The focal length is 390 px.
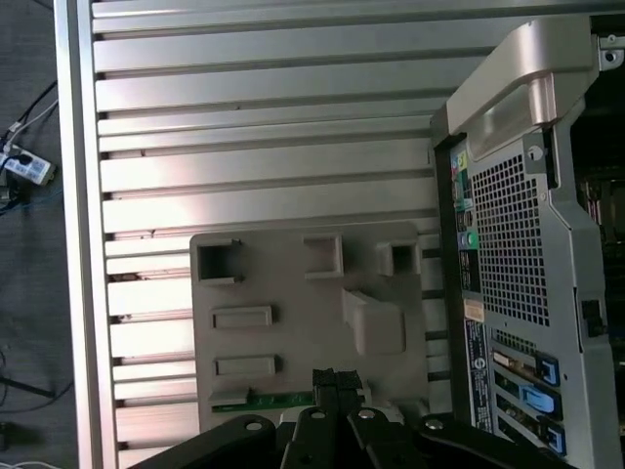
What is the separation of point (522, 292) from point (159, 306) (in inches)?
12.19

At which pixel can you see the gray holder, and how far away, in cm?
(294, 343), 36.3 cm

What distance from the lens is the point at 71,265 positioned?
367 mm

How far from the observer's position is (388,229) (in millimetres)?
371

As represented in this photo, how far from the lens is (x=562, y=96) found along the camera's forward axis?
215mm

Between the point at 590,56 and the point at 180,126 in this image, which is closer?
the point at 590,56

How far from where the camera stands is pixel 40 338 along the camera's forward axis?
1.169 metres

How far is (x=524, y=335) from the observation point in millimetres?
260

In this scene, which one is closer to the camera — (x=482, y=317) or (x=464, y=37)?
(x=482, y=317)

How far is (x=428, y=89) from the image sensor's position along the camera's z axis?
0.383 m

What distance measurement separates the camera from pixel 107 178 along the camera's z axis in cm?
37.3

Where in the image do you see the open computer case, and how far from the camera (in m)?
(527, 245), 0.251 m

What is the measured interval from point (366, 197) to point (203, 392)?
0.240m

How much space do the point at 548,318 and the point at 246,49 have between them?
347 millimetres

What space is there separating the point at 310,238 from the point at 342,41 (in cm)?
20.4

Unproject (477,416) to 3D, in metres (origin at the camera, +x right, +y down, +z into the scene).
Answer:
(0.153, 0.163, 0.354)

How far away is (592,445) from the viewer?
20.5 centimetres

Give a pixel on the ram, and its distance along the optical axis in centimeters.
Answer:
(274, 398), 35.7 centimeters

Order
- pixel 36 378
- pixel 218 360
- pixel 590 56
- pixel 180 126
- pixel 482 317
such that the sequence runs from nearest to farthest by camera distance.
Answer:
1. pixel 590 56
2. pixel 482 317
3. pixel 218 360
4. pixel 180 126
5. pixel 36 378

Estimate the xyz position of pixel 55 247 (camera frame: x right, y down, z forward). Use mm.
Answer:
(-787, 23, 1179)
